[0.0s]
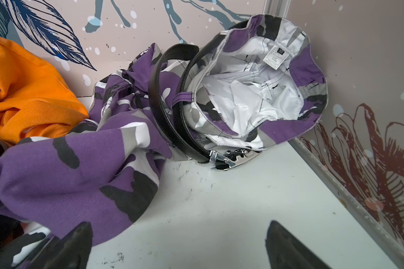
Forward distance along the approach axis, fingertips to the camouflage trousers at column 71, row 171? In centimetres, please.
4.8 centimetres
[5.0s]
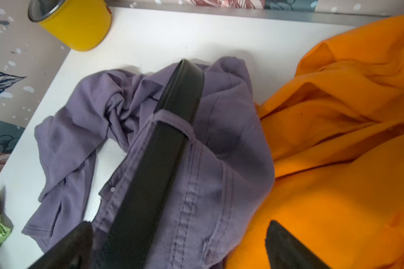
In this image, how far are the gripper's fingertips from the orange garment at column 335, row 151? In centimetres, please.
19.1 centimetres
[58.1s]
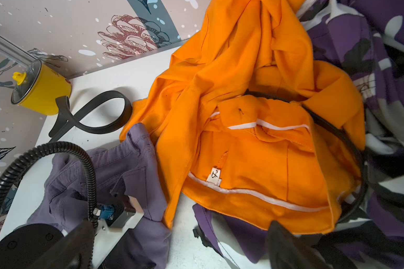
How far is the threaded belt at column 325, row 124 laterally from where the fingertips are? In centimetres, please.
right: 18.0 centimetres
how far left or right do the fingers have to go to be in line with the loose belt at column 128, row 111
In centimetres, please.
left: 14.0 centimetres
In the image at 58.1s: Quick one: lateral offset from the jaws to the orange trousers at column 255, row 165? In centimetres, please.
right: 12.3 centimetres
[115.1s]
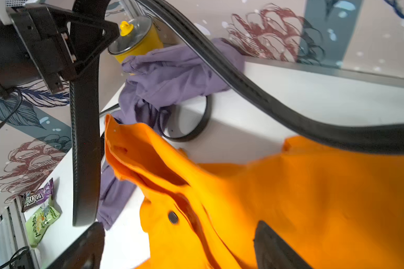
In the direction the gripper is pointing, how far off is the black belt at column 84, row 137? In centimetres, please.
13.1 centimetres
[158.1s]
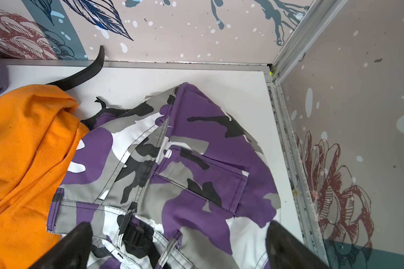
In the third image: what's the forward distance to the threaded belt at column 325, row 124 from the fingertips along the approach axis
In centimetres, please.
13.8 centimetres
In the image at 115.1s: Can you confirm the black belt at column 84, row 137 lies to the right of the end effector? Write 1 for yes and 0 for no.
0
